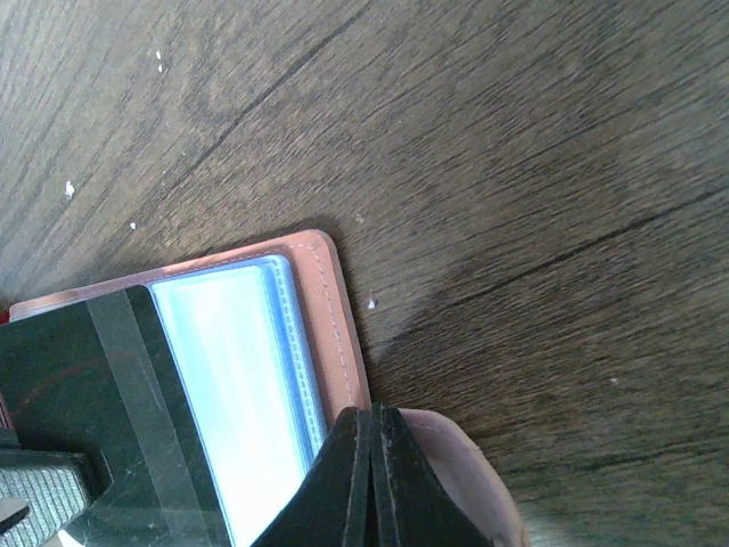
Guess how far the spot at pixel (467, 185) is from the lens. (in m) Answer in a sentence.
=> The camera is 0.080 m from the spot at pixel (467, 185).
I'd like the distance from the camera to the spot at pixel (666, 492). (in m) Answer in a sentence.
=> It's roughly 0.072 m from the lens.
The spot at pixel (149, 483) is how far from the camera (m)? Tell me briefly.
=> About 0.137 m from the camera.
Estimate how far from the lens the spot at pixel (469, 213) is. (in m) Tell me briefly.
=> About 0.081 m.
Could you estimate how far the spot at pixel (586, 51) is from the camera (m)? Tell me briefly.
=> Somewhere near 0.067 m.
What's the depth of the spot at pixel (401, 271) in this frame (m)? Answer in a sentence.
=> The camera is 0.090 m from the spot at pixel (401, 271).
